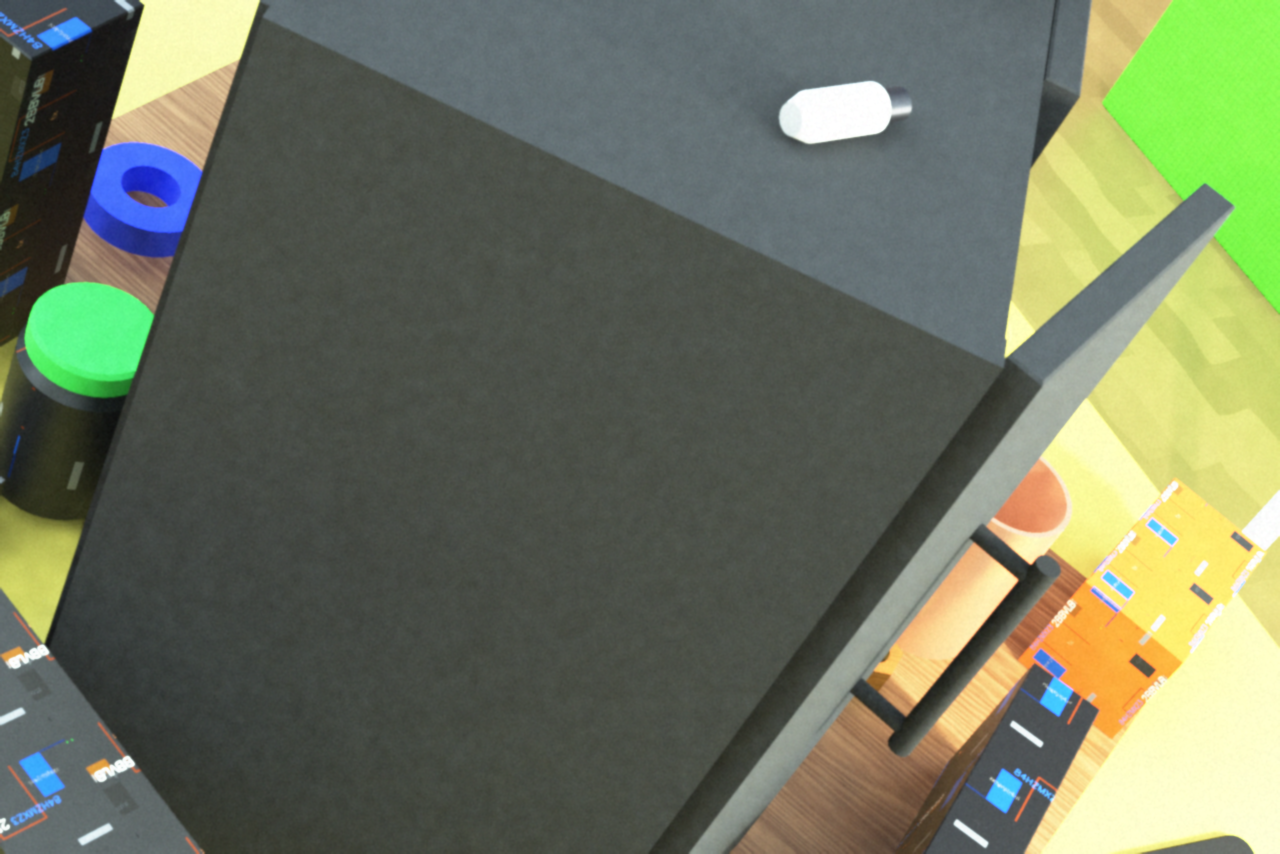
the box @ <1146, 606> depth from viewpoint ... 116.9 cm.
the spot at pixel <1115, 641> depth from viewpoint ... 117.0 cm.
the plug @ <843, 111> depth from viewpoint ... 68.2 cm.
